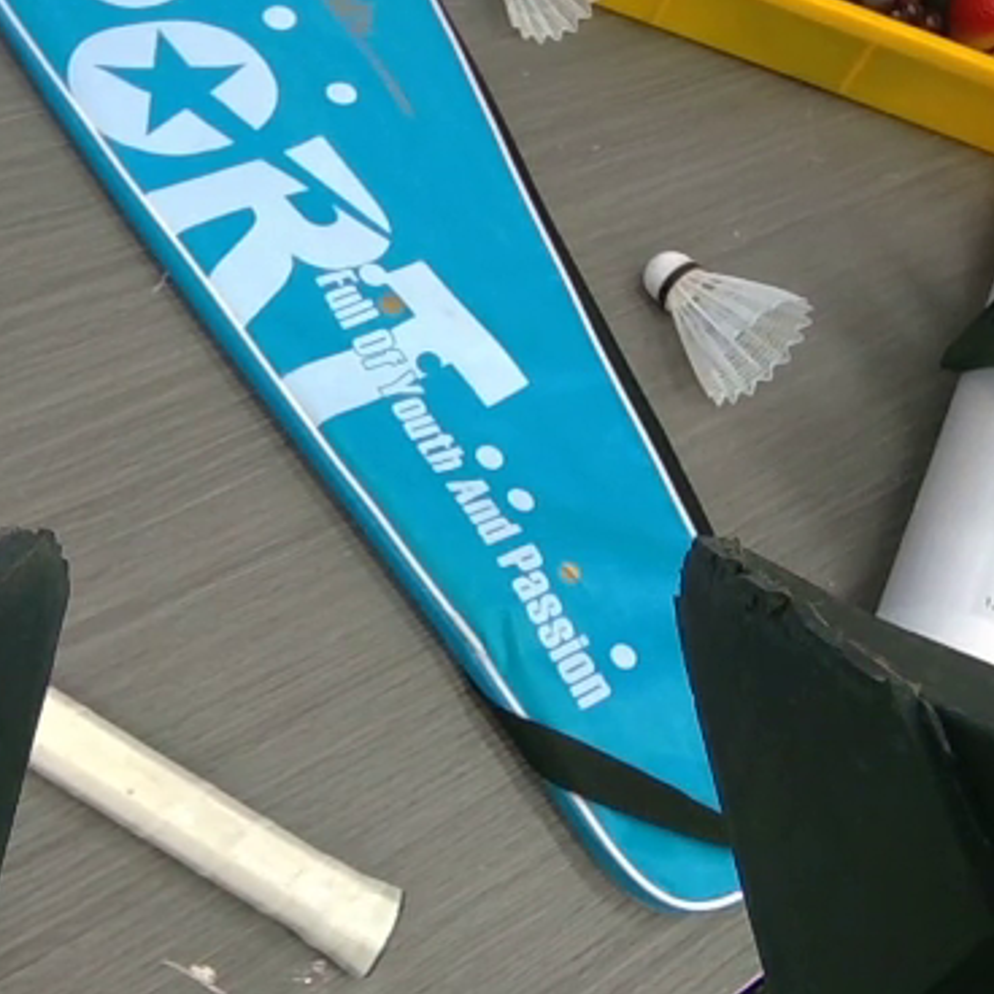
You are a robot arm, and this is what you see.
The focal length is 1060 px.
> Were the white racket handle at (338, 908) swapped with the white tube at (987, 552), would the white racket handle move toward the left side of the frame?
no
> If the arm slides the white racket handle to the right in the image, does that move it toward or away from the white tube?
toward
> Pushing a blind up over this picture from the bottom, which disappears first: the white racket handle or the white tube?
the white racket handle
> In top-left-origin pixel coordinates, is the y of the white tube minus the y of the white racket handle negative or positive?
negative
